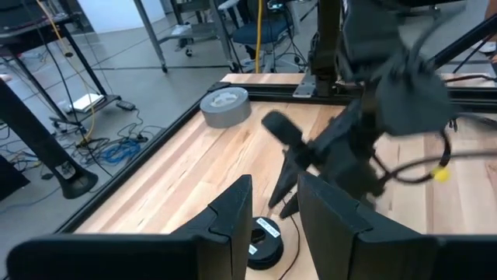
the black spool at (266, 241) forward distance from tips along the approach axis: 19.4 cm
Wrist camera up/down from the gripper axis toward the black spool at (266, 241): down
